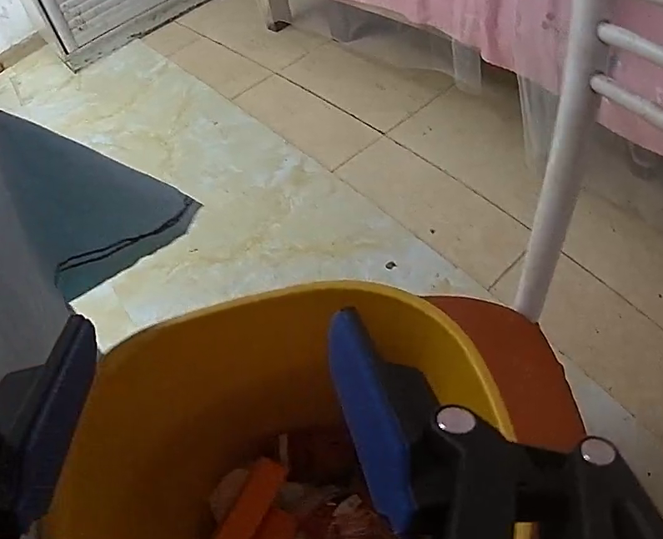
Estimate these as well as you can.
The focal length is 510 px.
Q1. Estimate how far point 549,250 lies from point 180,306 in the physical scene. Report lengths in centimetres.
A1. 85.7 cm

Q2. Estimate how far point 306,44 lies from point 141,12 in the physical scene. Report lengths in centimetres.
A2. 84.4 cm

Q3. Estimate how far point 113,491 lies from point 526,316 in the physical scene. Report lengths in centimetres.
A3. 41.6 cm

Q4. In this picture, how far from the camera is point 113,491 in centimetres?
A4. 26.7 cm

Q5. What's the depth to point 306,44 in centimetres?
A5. 168.0 cm

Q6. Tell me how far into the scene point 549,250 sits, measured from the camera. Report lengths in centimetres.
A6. 43.4 cm

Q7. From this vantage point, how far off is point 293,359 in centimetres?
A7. 32.5 cm

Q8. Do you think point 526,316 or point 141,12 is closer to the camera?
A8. Point 526,316

